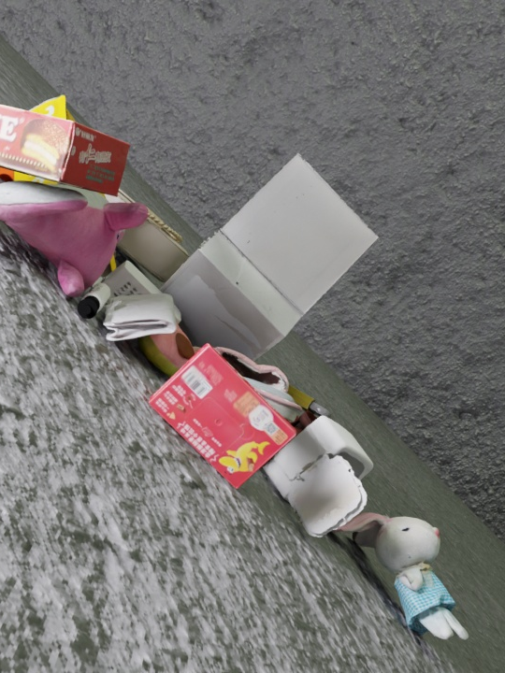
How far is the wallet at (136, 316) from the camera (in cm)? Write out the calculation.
Edge pixels: (101, 322), (180, 311)
Physical size ≈ 9.2 cm
Apparent size = √((180 − 101)² + (322 − 311)²) = 80 px
Focal length ≈ 860 px
Distance from the camera = focal length × physical size / apparent size = 860 × 9.2 / 80 = 98.9 cm
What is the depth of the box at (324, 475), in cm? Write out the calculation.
Edge pixels: (295, 436), (355, 516)
Physical size ≈ 12.0 cm
Apparent size = √((355 − 295)² + (516 − 436)²) = 100 px
Distance from the camera = focal length × physical size / apparent size = 860 × 12.0 / 100 = 103.2 cm
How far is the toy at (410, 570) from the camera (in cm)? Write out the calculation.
Edge pixels: (373, 512), (466, 639)
Physical size ≈ 19.4 cm
Apparent size = √((466 − 373)² + (639 − 512)²) = 157 px
Distance from the camera = focal length × physical size / apparent size = 860 × 19.4 / 157 = 106.3 cm
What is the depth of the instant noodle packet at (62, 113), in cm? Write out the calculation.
Edge pixels: (56, 96), (109, 269)
Physical size ≈ 24.6 cm
Apparent size = √((109 − 56)² + (269 − 96)²) = 181 px
Distance from the camera = focal length × physical size / apparent size = 860 × 24.6 / 181 = 116.9 cm
